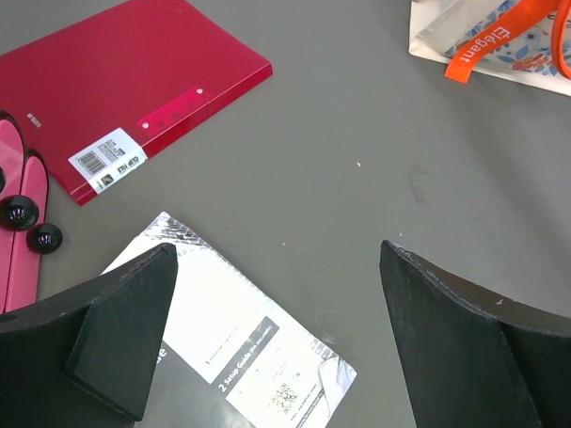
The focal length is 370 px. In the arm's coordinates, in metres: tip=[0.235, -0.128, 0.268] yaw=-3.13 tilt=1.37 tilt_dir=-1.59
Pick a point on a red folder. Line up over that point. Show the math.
Red folder: pixel (102, 93)
Going straight down, the gripper lands at: (238, 337)
Gap right in the image ~ -0.191 m
Gap up in the image ~ 0.286 m
Image right, in the arm's axes = (cos(yaw), sin(yaw)) = (cos(-3.13), sin(-3.13)) = (-1.000, -0.012)
Image up, in the arm's axes = (-sin(yaw), cos(yaw)) = (0.012, -1.000)
Move = gap right * image right + gap up * image up = -0.191 * (-1.000, -0.012) + 0.286 * (0.012, -1.000) = (0.194, -0.284) m
Target = tip + move = (0.235, -0.128) + (0.194, -0.284) = (0.429, -0.412) m
Length of the move = sqrt(0.194**2 + (-0.284)**2) = 0.344 m
Lined up to begin with (within 0.02 m)? 0.344 >= 0.02, so no
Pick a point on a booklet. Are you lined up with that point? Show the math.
Booklet: pixel (256, 361)
Going straight down, the gripper lands at: (238, 337)
Gap right in the image ~ 0.018 m
Gap up in the image ~ -0.022 m
Image right, in the arm's axes = (cos(yaw), sin(yaw)) = (cos(-3.13), sin(-3.13)) = (-1.000, -0.012)
Image up, in the arm's axes = (-sin(yaw), cos(yaw)) = (0.012, -1.000)
Move = gap right * image right + gap up * image up = 0.018 * (-1.000, -0.012) + (-0.022) * (0.012, -1.000) = (-0.018, 0.022) m
Target = tip + move = (0.235, -0.128) + (-0.018, 0.022) = (0.217, -0.106) m
Length of the move = sqrt((-0.018)**2 + 0.022**2) = 0.028 m
Lined up (within 0.02 m)? 0.028 >= 0.02, so no
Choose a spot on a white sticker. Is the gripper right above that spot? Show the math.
White sticker: pixel (112, 157)
Going straight down, the gripper lands at: (238, 337)
Gap right in the image ~ -0.157 m
Gap up in the image ~ 0.190 m
Image right, in the arm's axes = (cos(yaw), sin(yaw)) = (cos(-3.13), sin(-3.13)) = (-1.000, -0.012)
Image up, in the arm's axes = (-sin(yaw), cos(yaw)) = (0.012, -1.000)
Move = gap right * image right + gap up * image up = -0.157 * (-1.000, -0.012) + 0.190 * (0.012, -1.000) = (0.159, -0.188) m
Target = tip + move = (0.235, -0.128) + (0.159, -0.188) = (0.394, -0.316) m
Length of the move = sqrt(0.159**2 + (-0.188)**2) = 0.246 m
Lined up (within 0.02 m)? 0.246 >= 0.02, so no
